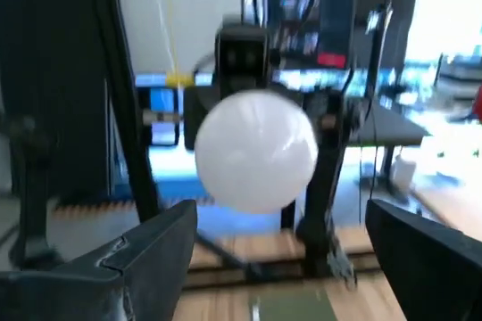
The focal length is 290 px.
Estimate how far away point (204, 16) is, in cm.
271.9
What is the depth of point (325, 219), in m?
0.638
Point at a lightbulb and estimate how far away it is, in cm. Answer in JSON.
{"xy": [255, 142], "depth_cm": 12.3}
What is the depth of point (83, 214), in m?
2.416
